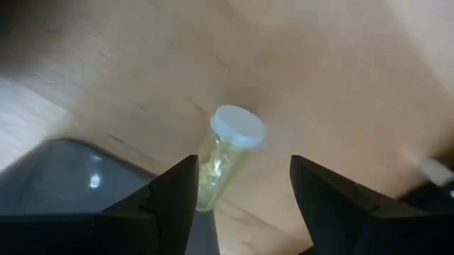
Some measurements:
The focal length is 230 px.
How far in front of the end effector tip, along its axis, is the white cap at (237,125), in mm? 20 mm.
